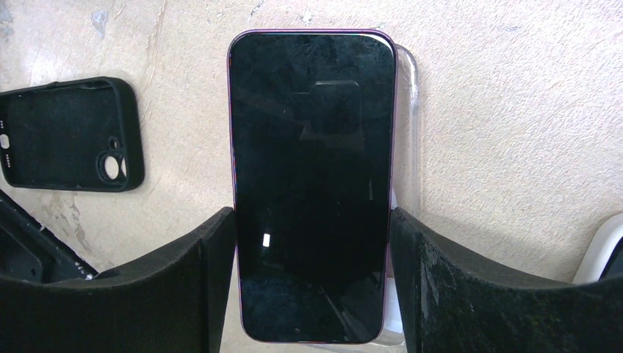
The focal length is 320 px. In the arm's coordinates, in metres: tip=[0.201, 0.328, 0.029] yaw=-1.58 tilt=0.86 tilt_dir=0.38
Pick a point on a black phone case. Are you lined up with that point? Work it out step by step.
Black phone case: at (67, 120)
Spot straight below the gripper: (314, 214)
Error right in the image ≈ -0.197 m
Error up in the image ≈ 0.050 m
Image right, in the arm's axes = (cos(yaw), sin(yaw)) = (cos(-1.58), sin(-1.58)) = (-0.009, -1.000)
Image up, in the arm's axes = (-sin(yaw), cos(yaw)) = (1.000, -0.009)
Move = error right * image right + error up * image up = -0.197 * (-0.009, -1.000) + 0.050 * (1.000, -0.009) = (0.052, 0.197) m
New position = tip + move = (0.201, 0.328) + (0.052, 0.197) = (0.253, 0.525) m
Length of the move = sqrt(0.052^2 + 0.197^2) = 0.204 m
Lined up (within 0.02 m)? 0.204 >= 0.02, so no
